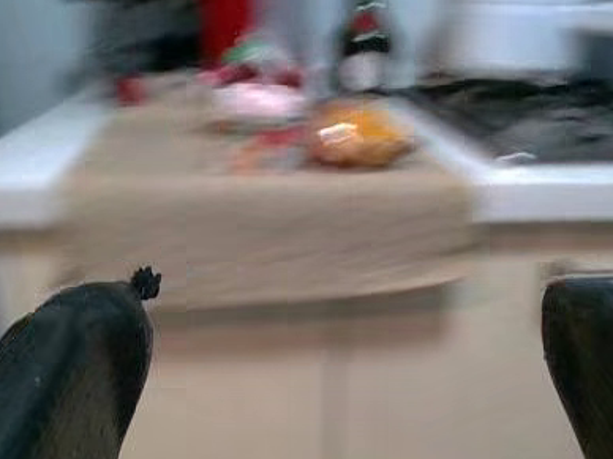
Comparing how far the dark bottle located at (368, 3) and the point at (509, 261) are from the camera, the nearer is the point at (509, 261).
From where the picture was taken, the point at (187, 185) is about 49.7 cm away.
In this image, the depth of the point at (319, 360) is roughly 58.3 cm.
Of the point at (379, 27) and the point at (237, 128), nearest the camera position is the point at (237, 128).
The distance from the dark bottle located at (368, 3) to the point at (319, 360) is 55.1 cm.
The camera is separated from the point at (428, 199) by 50.9 cm.
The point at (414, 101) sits 85.9 cm from the camera.
